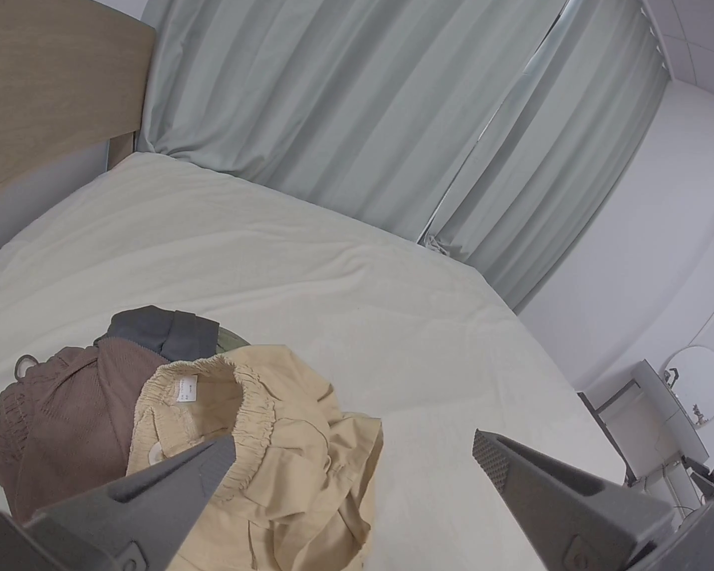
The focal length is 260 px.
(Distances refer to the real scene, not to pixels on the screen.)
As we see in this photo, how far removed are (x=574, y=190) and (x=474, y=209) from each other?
34.30 inches

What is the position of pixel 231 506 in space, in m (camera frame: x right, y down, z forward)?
(-0.100, 0.174, 0.147)

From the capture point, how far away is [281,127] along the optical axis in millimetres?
921

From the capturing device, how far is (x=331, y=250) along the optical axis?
2.657 feet

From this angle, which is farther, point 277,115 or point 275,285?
point 277,115

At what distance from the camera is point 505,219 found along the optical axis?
153.2cm

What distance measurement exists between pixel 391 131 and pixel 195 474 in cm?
125.1

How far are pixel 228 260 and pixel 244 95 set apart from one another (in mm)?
750

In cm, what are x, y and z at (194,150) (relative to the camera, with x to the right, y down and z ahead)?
(-64.3, -55.7, 87.2)

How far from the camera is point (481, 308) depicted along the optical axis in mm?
1097

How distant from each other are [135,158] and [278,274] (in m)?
0.753

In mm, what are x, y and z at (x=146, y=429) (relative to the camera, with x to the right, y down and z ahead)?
(-189, 125, 168)

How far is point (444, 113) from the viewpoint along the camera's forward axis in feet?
3.412

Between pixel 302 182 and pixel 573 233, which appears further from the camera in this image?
pixel 573 233

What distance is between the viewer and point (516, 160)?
1.216 metres

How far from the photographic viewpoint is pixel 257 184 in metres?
1.010

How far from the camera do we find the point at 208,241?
534mm

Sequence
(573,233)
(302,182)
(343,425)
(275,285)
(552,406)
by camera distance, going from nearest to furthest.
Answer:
1. (343,425)
2. (275,285)
3. (552,406)
4. (302,182)
5. (573,233)

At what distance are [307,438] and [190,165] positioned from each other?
1.072m

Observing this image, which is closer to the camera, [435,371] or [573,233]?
[435,371]

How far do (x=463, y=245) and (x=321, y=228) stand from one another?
3.300ft

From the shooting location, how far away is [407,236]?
1.438 meters

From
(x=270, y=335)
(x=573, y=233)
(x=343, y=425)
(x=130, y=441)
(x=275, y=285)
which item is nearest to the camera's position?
(x=130, y=441)
